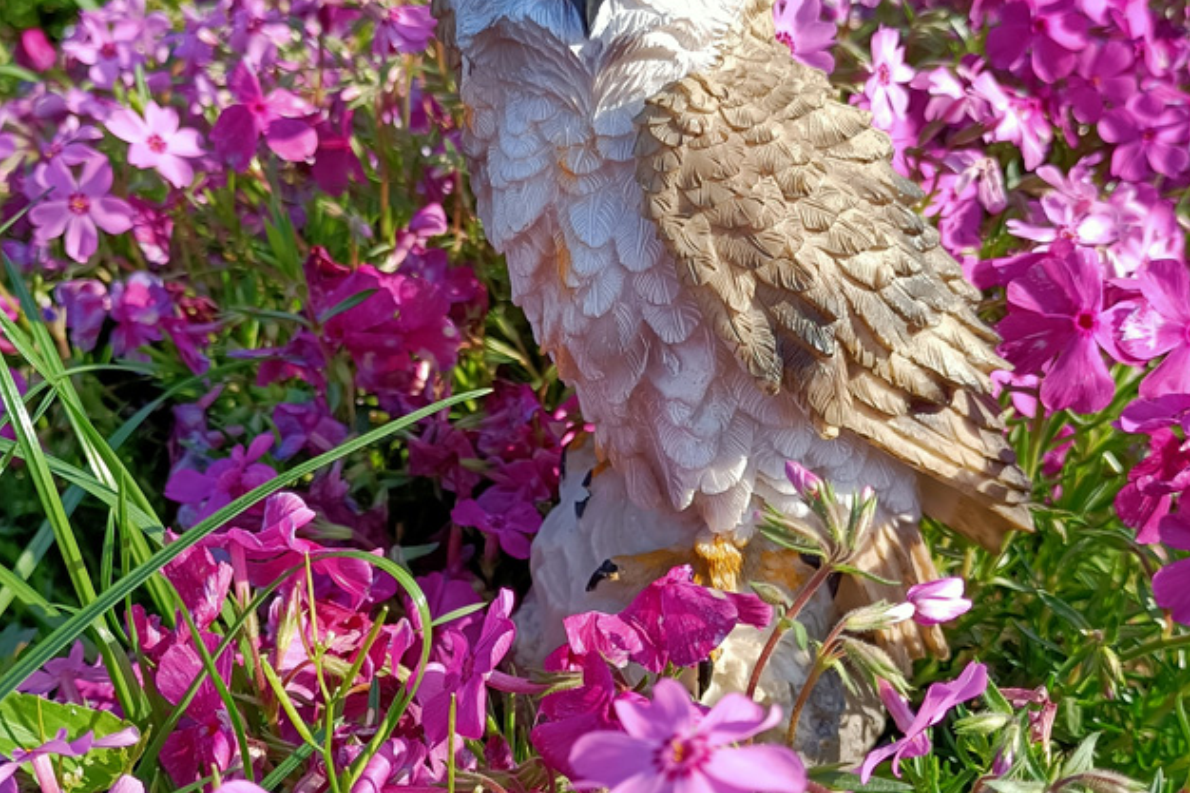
Of the magenta flower located at (685, 776) and the green leaf located at (37, 729), the camera is closer to the magenta flower.
As for the owl wing and the green grass blade located at (124, 588), the farther away is the owl wing.
Along its longest axis, the owl wing measures 74 mm.
Taking depth into account, the green grass blade located at (124, 588) and the magenta flower located at (685, 776) are 77 mm apart.
